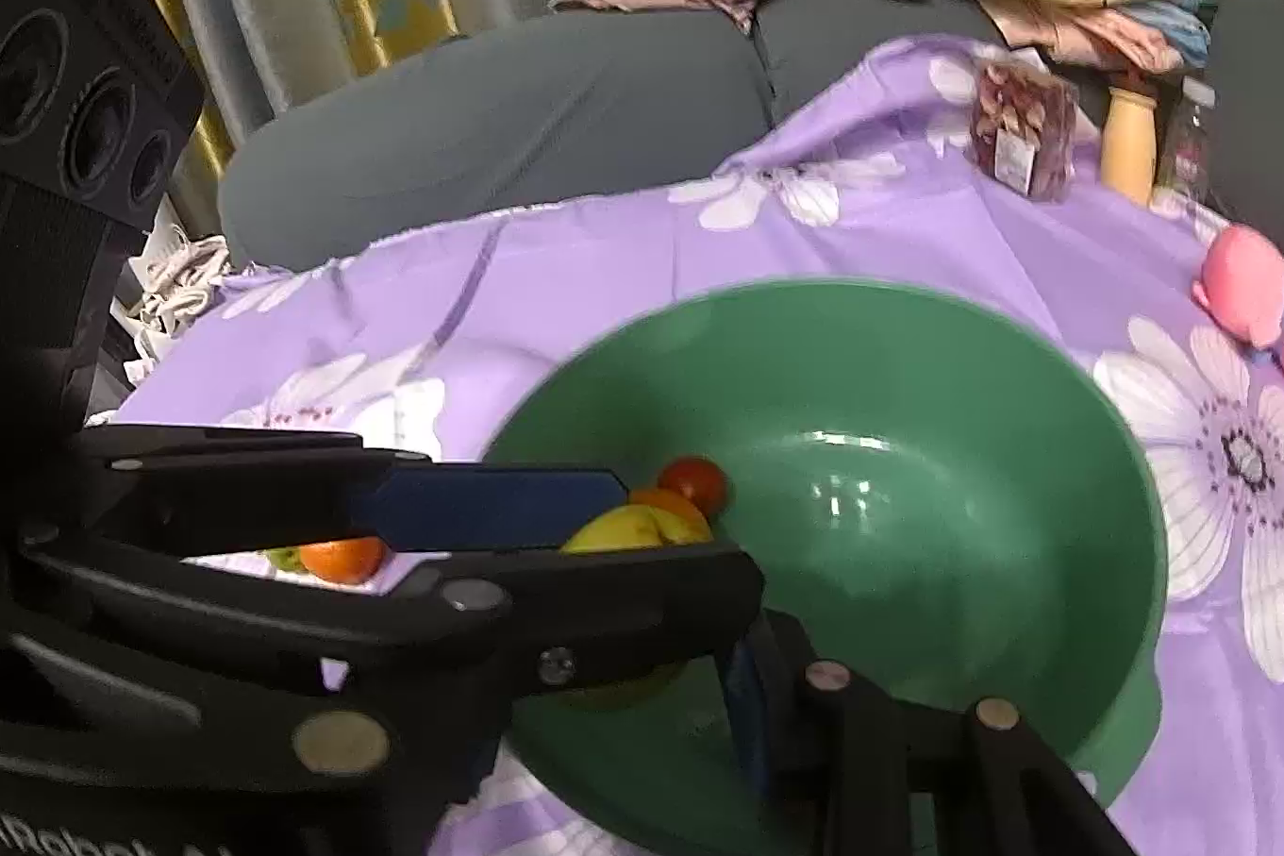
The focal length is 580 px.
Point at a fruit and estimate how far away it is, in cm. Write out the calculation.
Location: (693, 478)
Edge pixels: (669, 464), (726, 500)
Size in the image = sqrt((726 - 669)^2 + (500 - 464)^2) = 67 px
Actual size: about 2.7 cm
Distance from the camera = focal length * actual size / size in the image = 580 * 2.7 / 67 = 23.4 cm
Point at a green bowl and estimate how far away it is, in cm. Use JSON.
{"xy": [945, 500], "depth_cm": 20.2}
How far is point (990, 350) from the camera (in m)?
0.178
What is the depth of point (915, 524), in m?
0.204
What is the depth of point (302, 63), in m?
0.865
